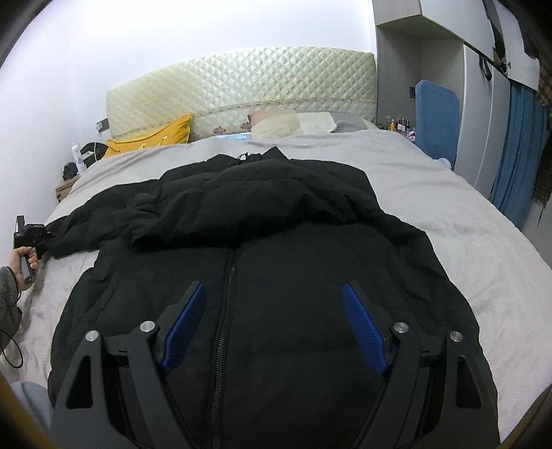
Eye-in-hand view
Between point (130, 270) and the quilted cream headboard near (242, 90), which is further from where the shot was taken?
The quilted cream headboard near (242, 90), I'd say.
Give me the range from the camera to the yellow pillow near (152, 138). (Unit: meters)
Looks like 0.950 meters.
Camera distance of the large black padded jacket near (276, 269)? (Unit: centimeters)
About 24.2 centimeters.
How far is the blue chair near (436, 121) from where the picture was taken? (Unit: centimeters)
Close to 73.3 centimeters.
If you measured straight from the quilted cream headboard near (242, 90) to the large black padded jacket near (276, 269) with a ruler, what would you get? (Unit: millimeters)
About 1129 millimeters, straight-line.
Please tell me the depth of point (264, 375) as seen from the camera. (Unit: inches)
It's about 5.7 inches away.
